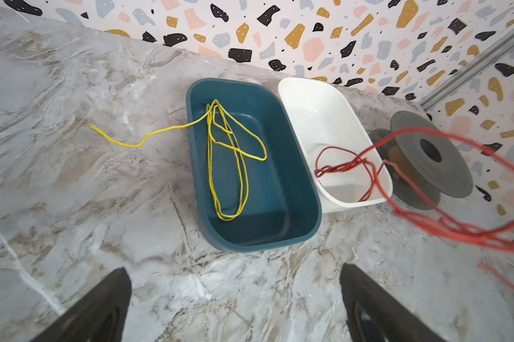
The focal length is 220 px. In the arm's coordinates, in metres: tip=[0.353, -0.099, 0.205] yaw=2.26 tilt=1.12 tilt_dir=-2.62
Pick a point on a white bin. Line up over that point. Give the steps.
White bin: pixel (313, 100)
Going straight down, the gripper lands at: (175, 311)
Offset right in the image ≈ 0.235 m
Offset up in the image ≈ 0.353 m
Image right, in the arm's axes = (cos(yaw), sin(yaw)) = (cos(2.26), sin(2.26)) = (-0.636, 0.772)
Image up, in the arm's axes = (-sin(yaw), cos(yaw)) = (-0.772, -0.636)
Move = offset right × image right + offset up × image up = 0.235 × (-0.636, 0.772) + 0.353 × (-0.772, -0.636) = (-0.422, -0.043) m
New position = tip + move = (0.353, -0.099) + (-0.422, -0.043) = (-0.069, -0.142) m
Distance to move = √((-0.422)² + (-0.043)²) = 0.424 m
Already lined up (within 0.02 m)? 0.424 ≥ 0.02, so no
